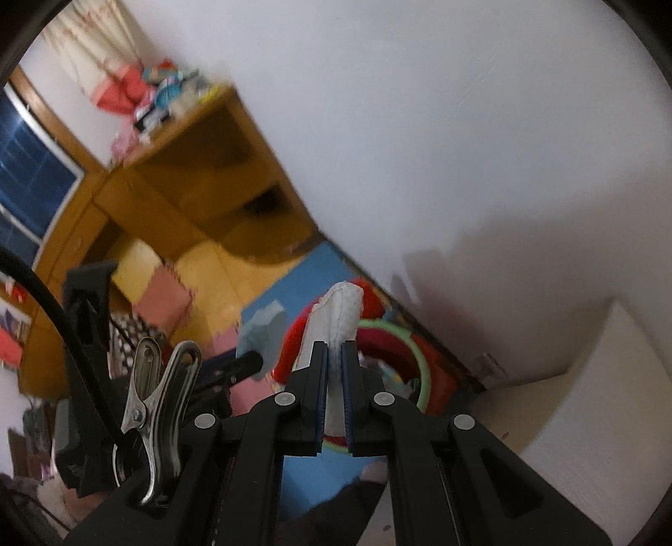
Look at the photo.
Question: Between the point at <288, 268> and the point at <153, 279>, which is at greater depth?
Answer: The point at <153, 279>

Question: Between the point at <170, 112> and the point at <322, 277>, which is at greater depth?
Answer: The point at <322, 277>

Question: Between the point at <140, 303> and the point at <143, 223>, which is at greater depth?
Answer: The point at <140, 303>

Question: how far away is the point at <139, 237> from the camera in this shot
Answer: About 1204 mm

